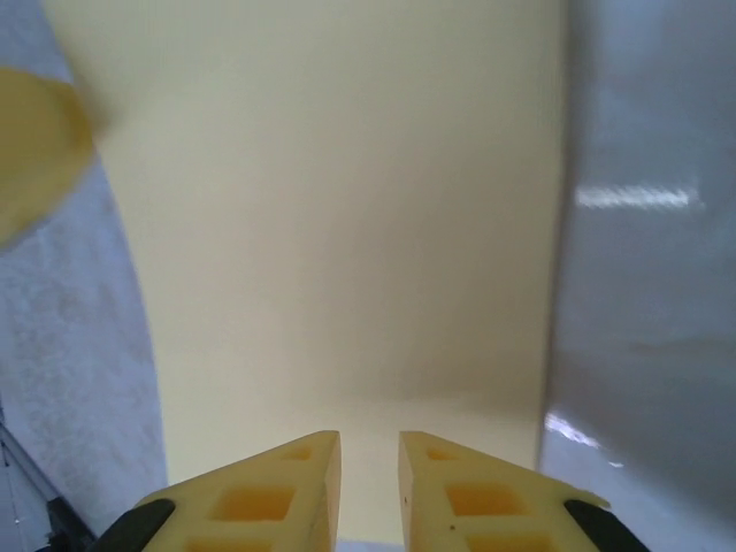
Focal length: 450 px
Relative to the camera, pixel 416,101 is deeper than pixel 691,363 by 1.1 inches.
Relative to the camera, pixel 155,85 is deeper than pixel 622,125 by 4.0 inches.
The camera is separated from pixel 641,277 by 3.4 inches.
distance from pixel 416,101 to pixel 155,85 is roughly 5.1 inches
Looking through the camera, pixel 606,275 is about 3.6 inches away.
